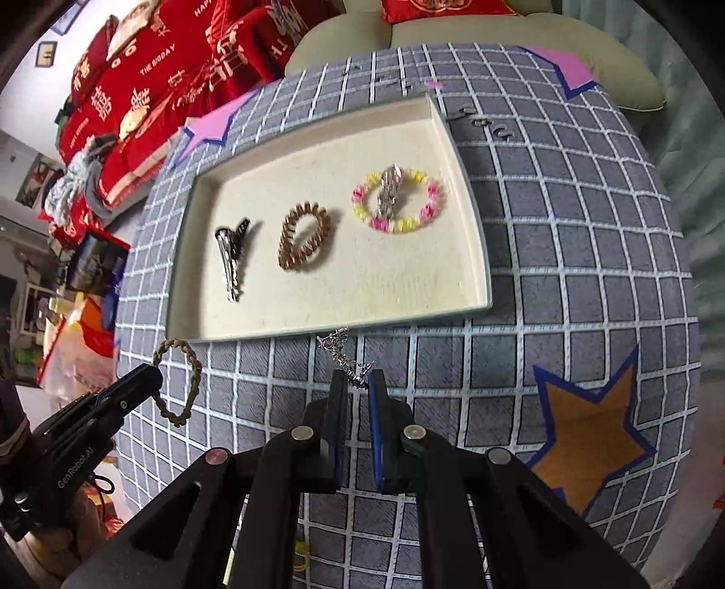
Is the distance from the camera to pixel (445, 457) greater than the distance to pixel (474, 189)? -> no
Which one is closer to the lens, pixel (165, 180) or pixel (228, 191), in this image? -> Pixel (228, 191).
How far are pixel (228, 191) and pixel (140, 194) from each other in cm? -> About 153.7 cm apart.
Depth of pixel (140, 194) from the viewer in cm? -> Looks like 118.9 cm.
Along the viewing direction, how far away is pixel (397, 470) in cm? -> 6.4 cm or so.
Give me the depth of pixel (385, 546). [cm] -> I'd say 16.6 cm.
